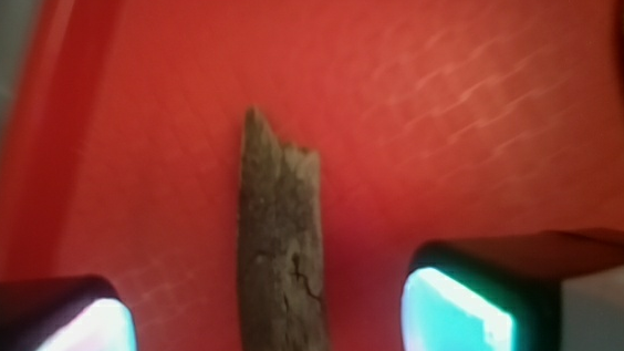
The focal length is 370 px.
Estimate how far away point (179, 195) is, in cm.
11.2
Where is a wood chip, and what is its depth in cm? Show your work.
Pixel: (282, 259)
Endpoints: (238, 242), (322, 237)
Apparent size = sqrt((322 - 238)^2 + (242 - 237)^2) = 84 px
Physical size ≈ 2.3 cm
Depth = focal length * physical size / apparent size = 370 * 2.3 / 84 = 10.1 cm
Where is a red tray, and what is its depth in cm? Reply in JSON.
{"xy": [429, 49], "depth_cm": 10.2}
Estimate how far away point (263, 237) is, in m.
0.096
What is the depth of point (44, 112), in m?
0.100
